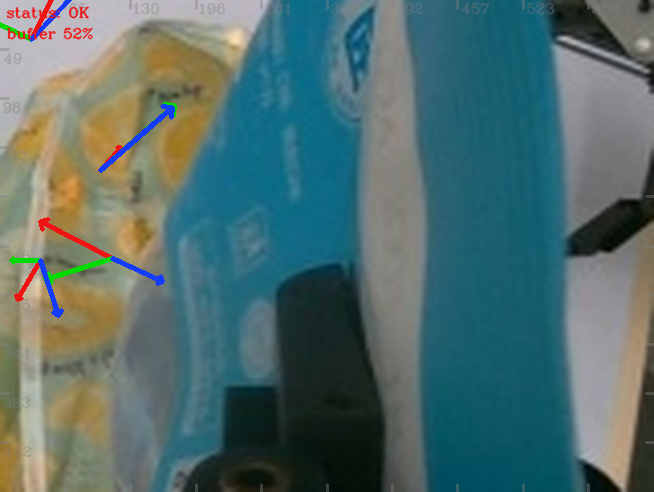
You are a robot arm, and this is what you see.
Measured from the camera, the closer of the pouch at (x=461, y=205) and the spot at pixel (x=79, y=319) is the pouch at (x=461, y=205).
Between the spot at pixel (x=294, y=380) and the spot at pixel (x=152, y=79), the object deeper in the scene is the spot at pixel (x=152, y=79).
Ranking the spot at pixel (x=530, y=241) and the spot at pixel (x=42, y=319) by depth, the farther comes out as the spot at pixel (x=42, y=319).
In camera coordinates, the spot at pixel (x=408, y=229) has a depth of 83 mm.
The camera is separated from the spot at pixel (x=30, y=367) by 289 mm.
